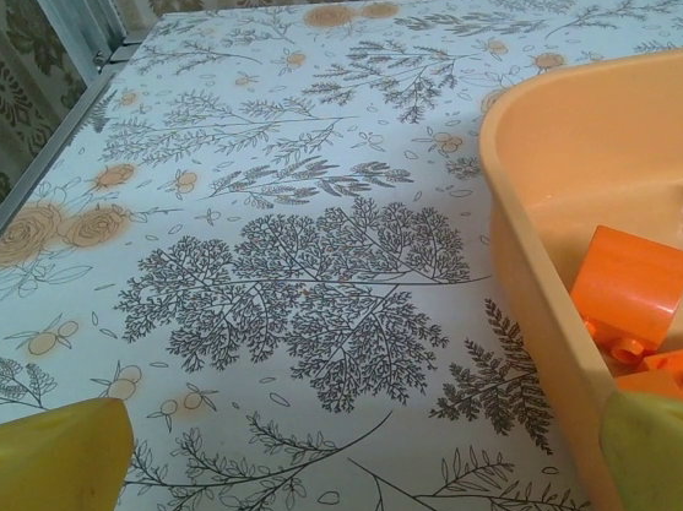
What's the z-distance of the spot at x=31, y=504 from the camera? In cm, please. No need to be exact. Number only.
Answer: 7
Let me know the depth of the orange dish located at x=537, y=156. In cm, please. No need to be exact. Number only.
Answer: 19
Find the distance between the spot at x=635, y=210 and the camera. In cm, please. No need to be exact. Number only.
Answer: 21
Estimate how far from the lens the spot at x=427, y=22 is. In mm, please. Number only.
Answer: 349
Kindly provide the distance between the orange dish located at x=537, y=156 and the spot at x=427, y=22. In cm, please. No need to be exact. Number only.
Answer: 21
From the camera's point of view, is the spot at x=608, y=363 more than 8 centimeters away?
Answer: yep
